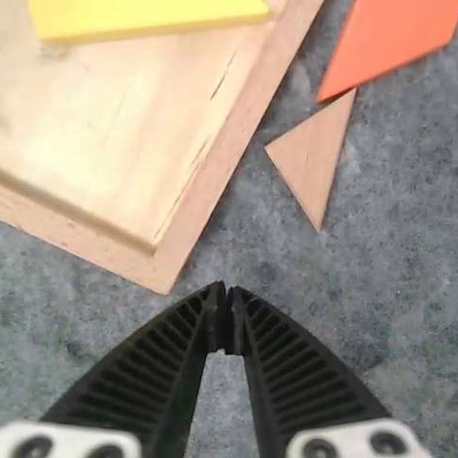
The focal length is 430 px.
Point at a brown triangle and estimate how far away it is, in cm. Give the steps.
Position in the image: (314, 162)
Endpoints: (271, 142), (338, 159)
Span in pixels = sqrt((338 - 271)^2 + (159 - 142)^2) = 69 px
True span: about 2.4 cm
Depth = focal length * true span / span in pixels = 430 * 2.4 / 69 = 15.0 cm
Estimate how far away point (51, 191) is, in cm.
13.7
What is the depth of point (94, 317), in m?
0.145
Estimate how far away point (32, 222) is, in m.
0.137
